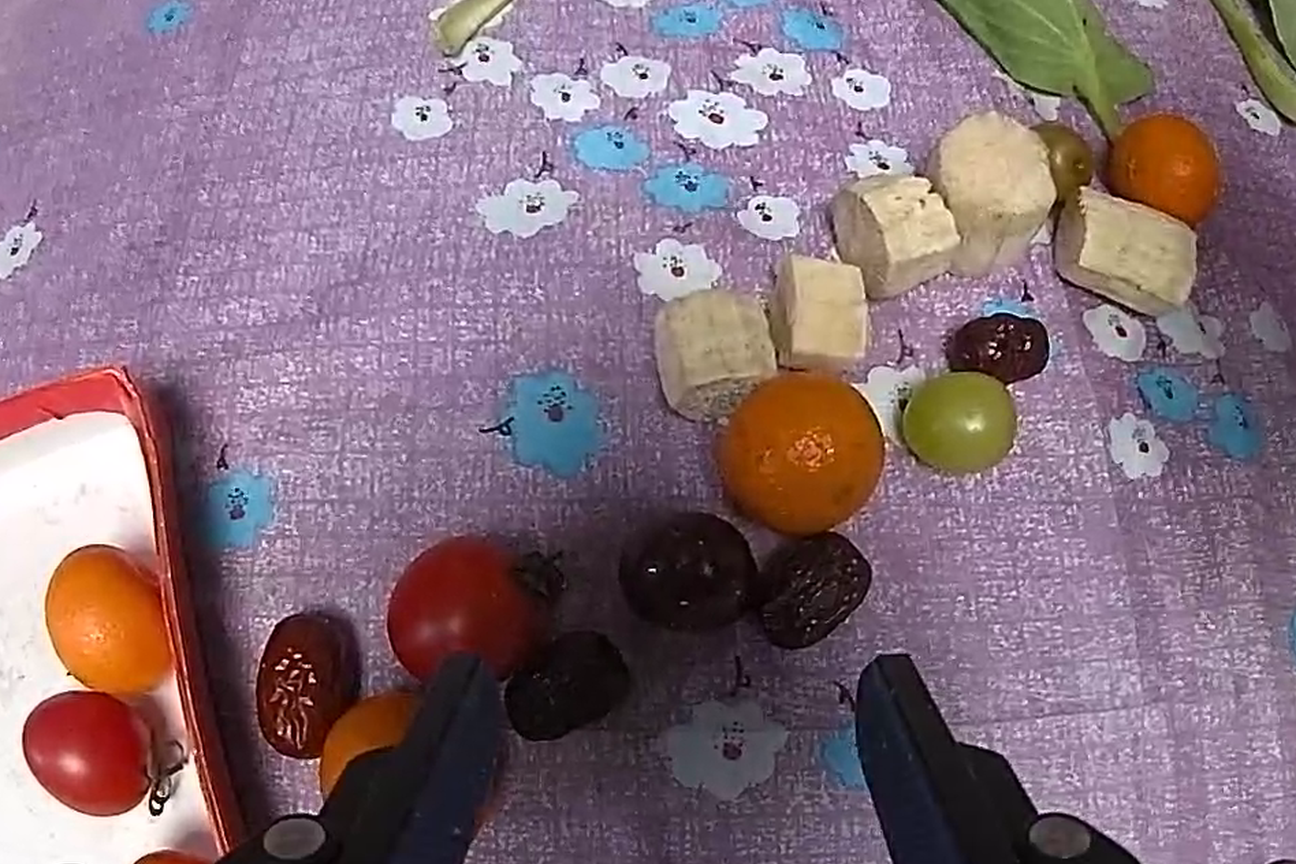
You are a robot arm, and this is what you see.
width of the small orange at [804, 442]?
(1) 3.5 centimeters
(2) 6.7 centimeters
(1) 3.5 centimeters

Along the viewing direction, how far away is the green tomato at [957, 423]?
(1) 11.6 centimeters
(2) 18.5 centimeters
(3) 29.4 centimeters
(2) 18.5 centimeters

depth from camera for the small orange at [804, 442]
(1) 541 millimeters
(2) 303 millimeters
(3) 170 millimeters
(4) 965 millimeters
(3) 170 millimeters

